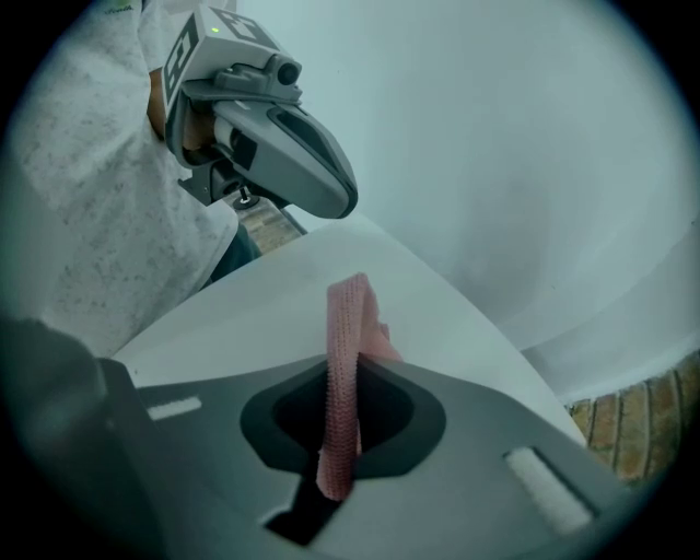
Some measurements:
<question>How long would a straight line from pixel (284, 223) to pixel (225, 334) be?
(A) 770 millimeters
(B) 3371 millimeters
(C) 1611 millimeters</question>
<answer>(C)</answer>
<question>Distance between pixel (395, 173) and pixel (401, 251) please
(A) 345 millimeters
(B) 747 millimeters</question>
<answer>(A)</answer>
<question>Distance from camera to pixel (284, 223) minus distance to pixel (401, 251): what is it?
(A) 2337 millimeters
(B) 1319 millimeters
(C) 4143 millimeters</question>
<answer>(B)</answer>
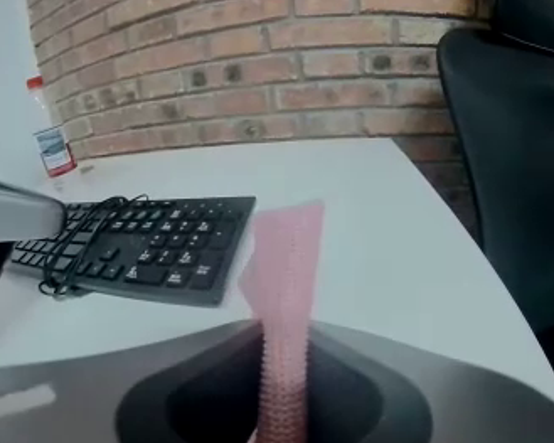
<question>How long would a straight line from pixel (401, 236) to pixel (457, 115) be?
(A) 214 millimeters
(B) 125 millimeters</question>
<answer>(A)</answer>
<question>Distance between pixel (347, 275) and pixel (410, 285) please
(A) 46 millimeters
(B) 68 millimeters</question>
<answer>(A)</answer>
